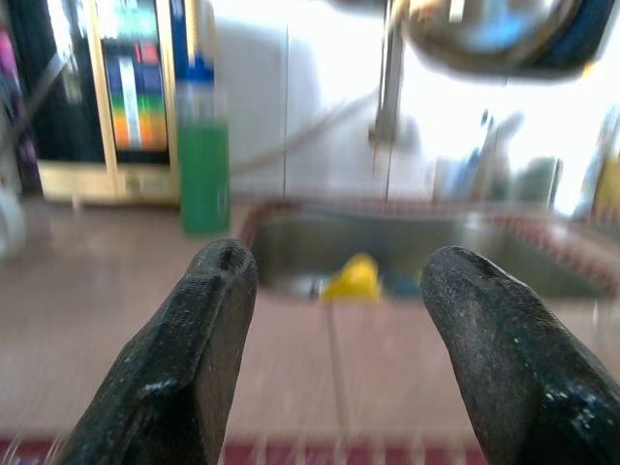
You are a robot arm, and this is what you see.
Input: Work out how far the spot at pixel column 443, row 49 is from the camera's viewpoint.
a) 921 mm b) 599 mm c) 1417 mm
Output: b)
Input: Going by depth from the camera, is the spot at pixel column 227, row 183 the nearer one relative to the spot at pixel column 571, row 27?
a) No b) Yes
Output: b)
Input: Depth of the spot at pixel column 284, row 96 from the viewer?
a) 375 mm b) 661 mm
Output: b)
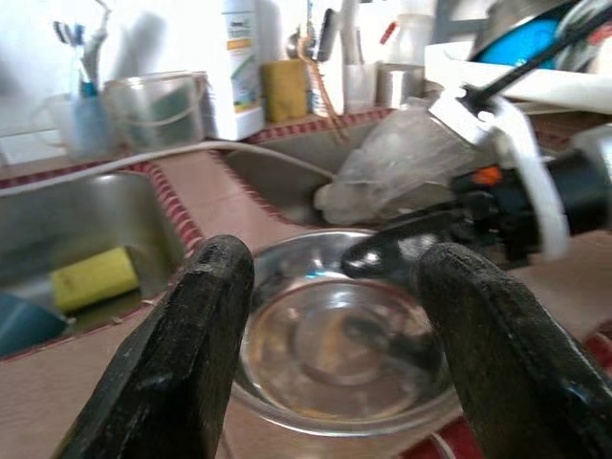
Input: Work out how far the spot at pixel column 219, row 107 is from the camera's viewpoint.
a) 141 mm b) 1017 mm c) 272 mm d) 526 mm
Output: d)
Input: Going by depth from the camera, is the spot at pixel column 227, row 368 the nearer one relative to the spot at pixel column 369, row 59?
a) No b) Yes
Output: b)
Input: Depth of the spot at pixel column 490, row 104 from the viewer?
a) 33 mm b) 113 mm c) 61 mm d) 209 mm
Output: d)
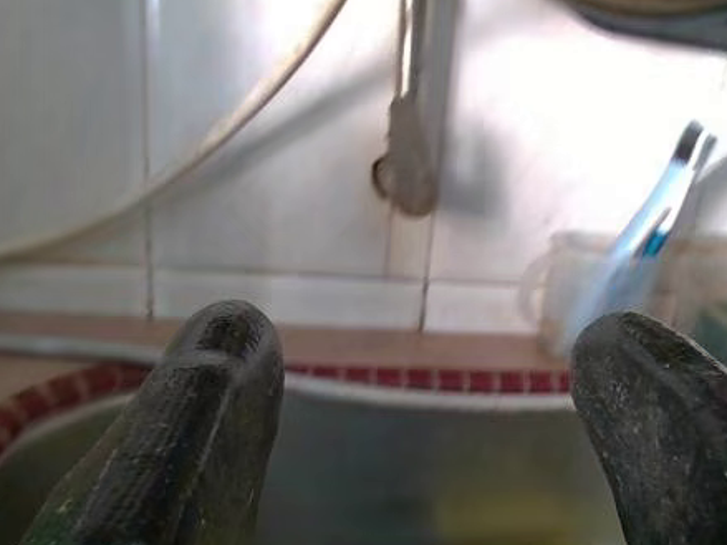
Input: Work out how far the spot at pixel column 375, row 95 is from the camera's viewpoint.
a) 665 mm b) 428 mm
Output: b)
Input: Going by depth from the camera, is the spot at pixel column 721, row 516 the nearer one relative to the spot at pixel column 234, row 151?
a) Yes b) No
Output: a)
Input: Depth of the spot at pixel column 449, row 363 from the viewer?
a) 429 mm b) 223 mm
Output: a)
